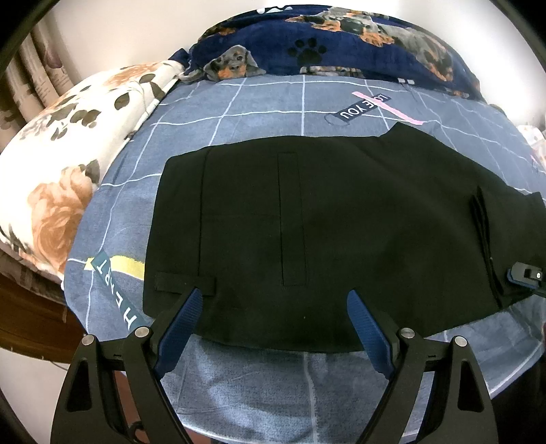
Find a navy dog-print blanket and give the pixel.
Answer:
(341, 44)

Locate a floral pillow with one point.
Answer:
(68, 164)

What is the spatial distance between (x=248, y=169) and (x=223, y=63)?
36.9 cm

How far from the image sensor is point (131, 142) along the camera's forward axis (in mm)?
299

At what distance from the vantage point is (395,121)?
25.0 cm

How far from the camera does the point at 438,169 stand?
18.0cm

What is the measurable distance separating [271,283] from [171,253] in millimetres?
82

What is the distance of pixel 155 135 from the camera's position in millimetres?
288

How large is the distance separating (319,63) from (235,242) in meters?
0.404

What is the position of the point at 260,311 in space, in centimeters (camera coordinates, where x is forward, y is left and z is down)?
(13.8, 0.9, 5.6)

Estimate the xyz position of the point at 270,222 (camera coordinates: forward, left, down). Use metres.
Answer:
(0.159, 0.002, -0.007)

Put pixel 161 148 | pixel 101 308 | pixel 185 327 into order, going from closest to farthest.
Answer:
pixel 185 327, pixel 101 308, pixel 161 148

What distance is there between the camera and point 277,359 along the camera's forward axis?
0.417ft

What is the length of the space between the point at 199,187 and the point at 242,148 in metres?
0.054

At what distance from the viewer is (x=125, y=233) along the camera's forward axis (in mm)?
199

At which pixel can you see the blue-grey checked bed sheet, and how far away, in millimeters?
(266, 113), 280 millimeters

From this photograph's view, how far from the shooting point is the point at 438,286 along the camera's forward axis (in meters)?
0.129

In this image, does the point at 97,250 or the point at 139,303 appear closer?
the point at 139,303

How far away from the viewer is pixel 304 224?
0.158 meters

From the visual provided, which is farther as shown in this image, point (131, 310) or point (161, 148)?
point (161, 148)
